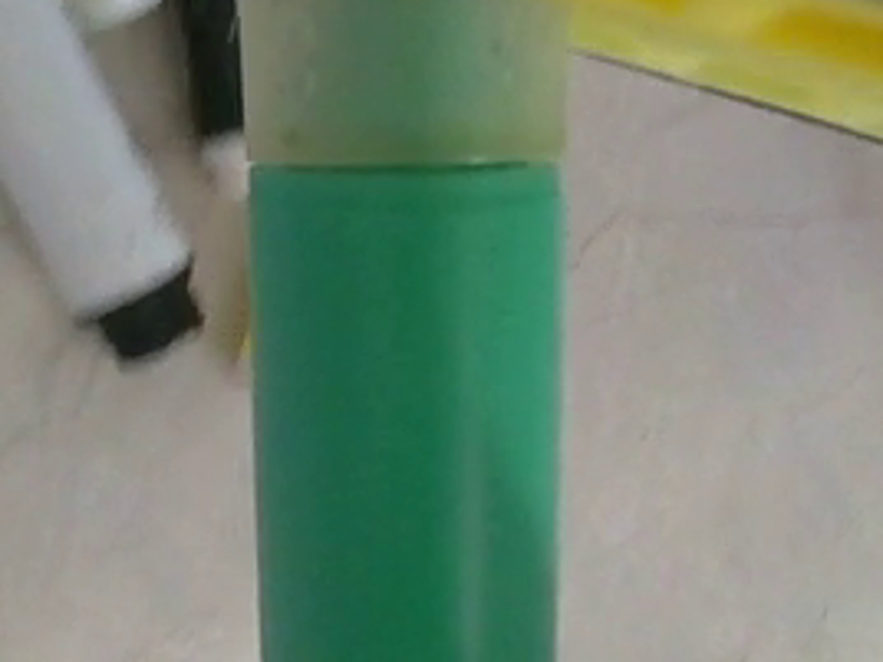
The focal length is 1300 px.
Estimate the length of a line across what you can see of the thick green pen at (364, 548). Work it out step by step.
Physical span ≈ 1.4 cm
Endpoints: (261, 548), (555, 548)
Apparent span = 555 - 261 = 294 px
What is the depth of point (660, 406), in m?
0.222
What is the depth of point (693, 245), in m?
0.223
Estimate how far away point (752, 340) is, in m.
0.233
